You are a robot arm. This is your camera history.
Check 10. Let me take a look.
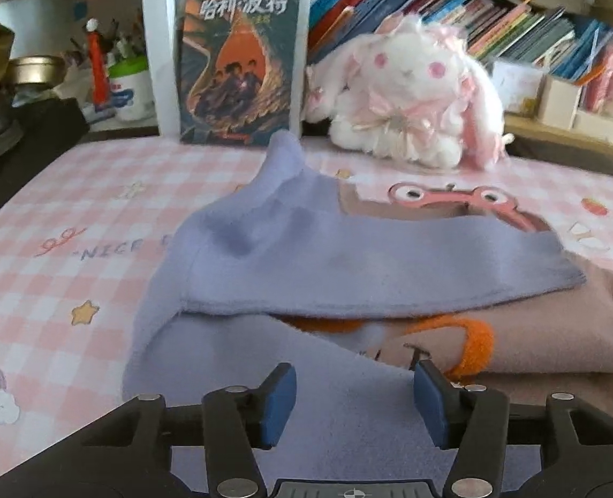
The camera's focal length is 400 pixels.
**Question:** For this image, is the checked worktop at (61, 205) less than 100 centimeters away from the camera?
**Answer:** yes

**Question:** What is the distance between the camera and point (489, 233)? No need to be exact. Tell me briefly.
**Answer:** Maybe 30 centimeters.

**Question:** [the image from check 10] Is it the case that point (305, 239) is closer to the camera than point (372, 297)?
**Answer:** no

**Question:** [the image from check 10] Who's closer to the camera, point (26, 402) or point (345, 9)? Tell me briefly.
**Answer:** It's point (26, 402).

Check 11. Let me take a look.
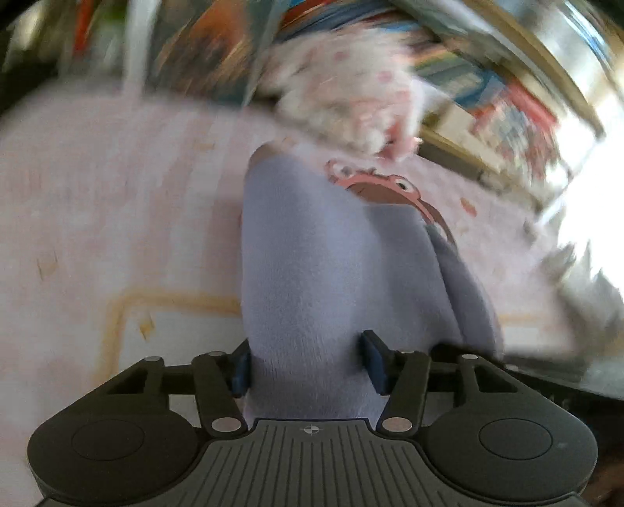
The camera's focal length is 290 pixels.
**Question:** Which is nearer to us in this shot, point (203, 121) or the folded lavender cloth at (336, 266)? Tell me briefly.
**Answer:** The folded lavender cloth at (336, 266), by the look of it.

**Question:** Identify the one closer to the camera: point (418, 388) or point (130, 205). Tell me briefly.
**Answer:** Point (418, 388) is closer.

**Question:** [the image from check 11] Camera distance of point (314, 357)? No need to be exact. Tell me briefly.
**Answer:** Roughly 11 centimeters from the viewpoint.

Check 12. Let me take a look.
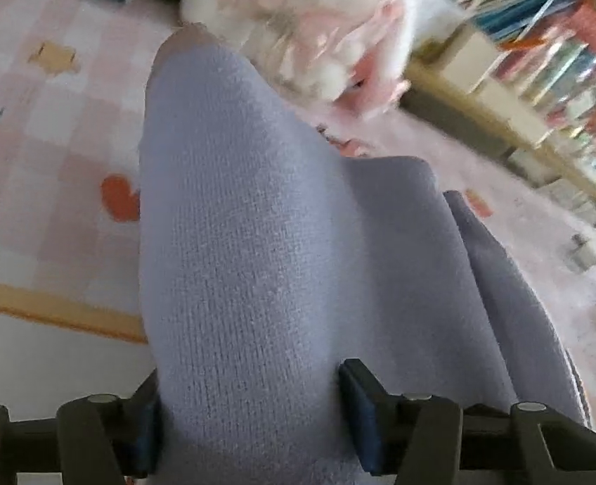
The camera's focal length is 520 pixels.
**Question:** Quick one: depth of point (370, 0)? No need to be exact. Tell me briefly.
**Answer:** It's about 39 centimeters away.

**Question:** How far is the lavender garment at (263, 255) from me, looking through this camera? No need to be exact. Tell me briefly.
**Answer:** Its depth is about 14 centimeters.

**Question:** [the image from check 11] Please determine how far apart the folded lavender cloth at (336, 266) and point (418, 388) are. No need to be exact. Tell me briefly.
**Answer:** Straight line: 8 centimeters.

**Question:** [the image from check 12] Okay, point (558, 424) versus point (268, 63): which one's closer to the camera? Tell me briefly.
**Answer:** Point (558, 424), by the look of it.

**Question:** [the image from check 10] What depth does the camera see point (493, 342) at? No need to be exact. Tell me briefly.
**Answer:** Maybe 20 centimeters.

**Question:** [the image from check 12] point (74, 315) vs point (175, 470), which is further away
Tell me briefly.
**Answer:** The more distant is point (74, 315).

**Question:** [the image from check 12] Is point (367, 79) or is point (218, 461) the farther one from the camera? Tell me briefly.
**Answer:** That would be point (367, 79).

